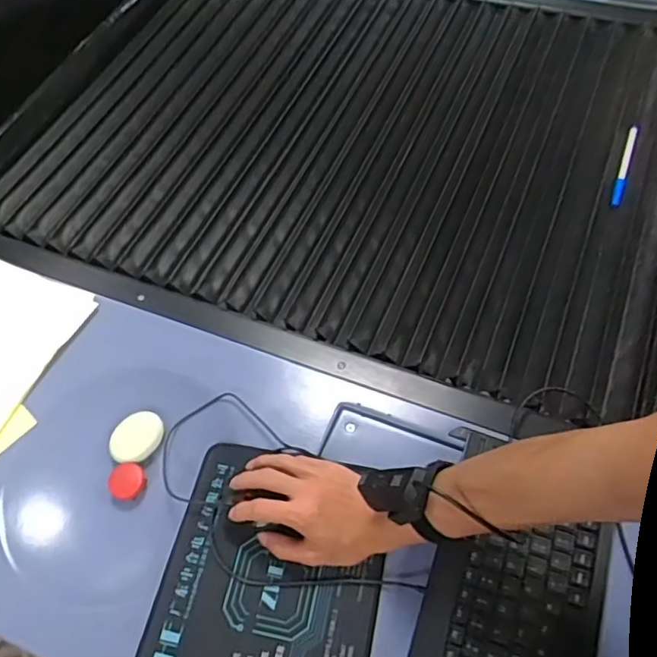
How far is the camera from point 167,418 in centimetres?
69.5

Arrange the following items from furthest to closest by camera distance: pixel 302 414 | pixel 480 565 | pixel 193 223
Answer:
pixel 193 223
pixel 302 414
pixel 480 565

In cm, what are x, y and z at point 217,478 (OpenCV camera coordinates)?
(-11.6, 15.7, 63.4)

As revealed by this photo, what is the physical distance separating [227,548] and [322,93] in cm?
70.1

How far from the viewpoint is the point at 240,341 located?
72.6cm

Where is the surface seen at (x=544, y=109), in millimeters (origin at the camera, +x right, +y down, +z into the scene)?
(321, -325, 902)

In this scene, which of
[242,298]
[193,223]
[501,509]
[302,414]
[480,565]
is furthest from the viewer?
[193,223]

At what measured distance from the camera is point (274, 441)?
651mm

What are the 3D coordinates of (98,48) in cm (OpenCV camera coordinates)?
(-41.6, -50.7, 110.0)

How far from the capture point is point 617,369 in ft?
2.209

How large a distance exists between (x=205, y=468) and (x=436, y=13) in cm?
86.4

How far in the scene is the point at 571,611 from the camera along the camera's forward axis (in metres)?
0.520

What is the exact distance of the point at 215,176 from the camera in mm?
894

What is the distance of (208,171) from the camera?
902mm

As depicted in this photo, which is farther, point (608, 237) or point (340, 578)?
point (608, 237)

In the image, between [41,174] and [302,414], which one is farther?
[41,174]

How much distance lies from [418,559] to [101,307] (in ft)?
1.597

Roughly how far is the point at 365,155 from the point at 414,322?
0.998ft

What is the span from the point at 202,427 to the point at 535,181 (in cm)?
55.1

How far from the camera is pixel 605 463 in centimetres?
37.4

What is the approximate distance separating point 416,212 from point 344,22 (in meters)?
0.441

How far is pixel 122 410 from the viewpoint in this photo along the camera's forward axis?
707 millimetres

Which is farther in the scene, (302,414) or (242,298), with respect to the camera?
(242,298)
